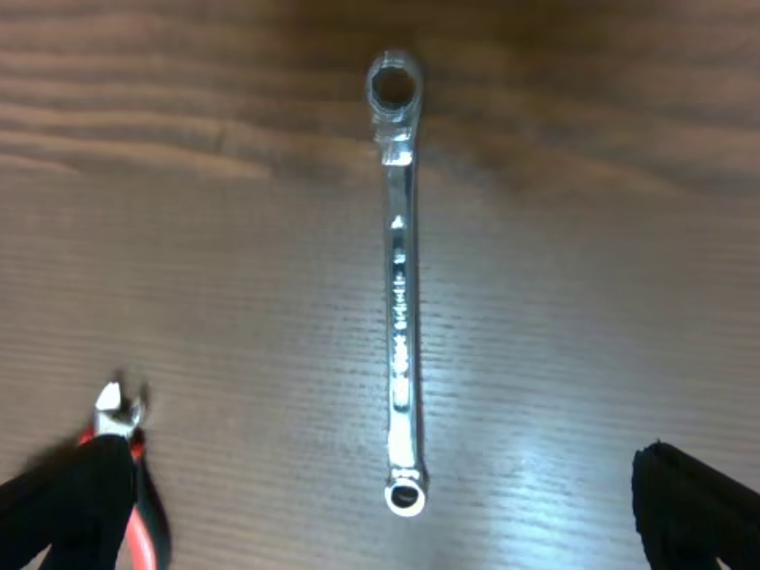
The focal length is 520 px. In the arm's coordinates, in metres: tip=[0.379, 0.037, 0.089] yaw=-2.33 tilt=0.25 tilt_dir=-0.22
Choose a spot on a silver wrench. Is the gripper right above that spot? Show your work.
Silver wrench: at (393, 68)
Where the gripper would land: (415, 319)
Offset right in the picture ~ -0.009 m
Offset up in the picture ~ 0.084 m
Picture right, in the arm's axes = (cos(yaw), sin(yaw)) = (cos(-2.33), sin(-2.33)) = (-0.688, -0.725)
Picture up, in the arm's axes = (-sin(yaw), cos(yaw)) = (0.725, -0.688)
Move = offset right * picture right + offset up * picture up = -0.009 * (-0.688, -0.725) + 0.084 * (0.725, -0.688) = (0.067, -0.051) m
Goal = tip + move = (0.379, 0.037) + (0.067, -0.051) = (0.446, -0.014) m
Length of the move = sqrt(0.067**2 + (-0.051)**2) = 0.084 m
Lined up (within 0.02 m)? 0.084 >= 0.02, so no
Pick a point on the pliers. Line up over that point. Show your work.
Pliers: at (119, 412)
Where the gripper would land: (415, 319)
Offset right in the picture ~ -0.122 m
Offset up in the picture ~ -0.047 m
Picture right, in the arm's axes = (cos(yaw), sin(yaw)) = (cos(-2.33), sin(-2.33)) = (-0.688, -0.725)
Picture up, in the arm's axes = (-sin(yaw), cos(yaw)) = (0.725, -0.688)
Move = offset right * picture right + offset up * picture up = -0.122 * (-0.688, -0.725) + (-0.047) * (0.725, -0.688) = (0.050, 0.121) m
Goal = tip + move = (0.379, 0.037) + (0.050, 0.121) = (0.429, 0.158) m
Length of the move = sqrt(0.050**2 + 0.121**2) = 0.131 m
Already lined up (within 0.02 m)? 0.131 >= 0.02, so no
